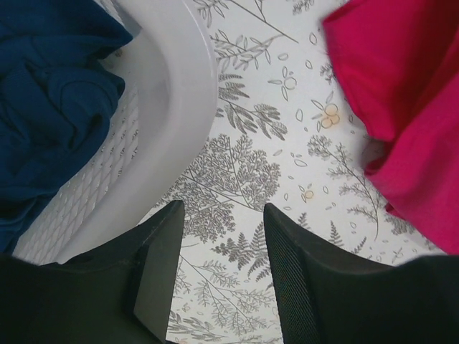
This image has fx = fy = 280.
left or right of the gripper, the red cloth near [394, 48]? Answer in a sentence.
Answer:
Horizontally, the red cloth near [394, 48] is offset from the gripper to the right.
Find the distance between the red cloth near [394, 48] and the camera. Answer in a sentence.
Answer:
The camera's distance to the red cloth near [394, 48] comes out to 17.6 centimetres.
